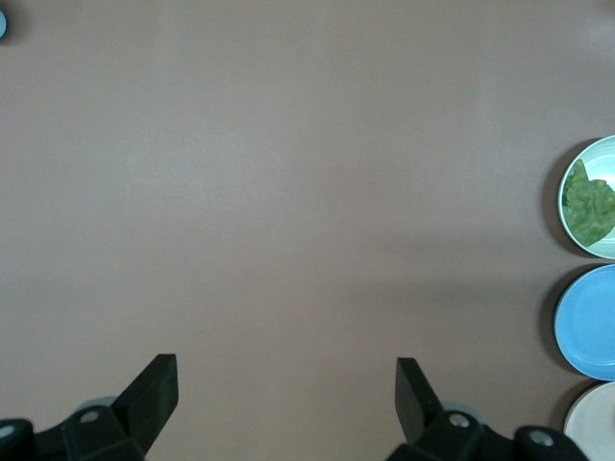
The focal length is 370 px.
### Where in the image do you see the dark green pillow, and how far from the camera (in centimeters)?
Not in the image

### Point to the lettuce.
column 588, row 201

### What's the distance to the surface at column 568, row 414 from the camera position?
Around 61.2 cm

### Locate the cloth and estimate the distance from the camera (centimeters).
Not found

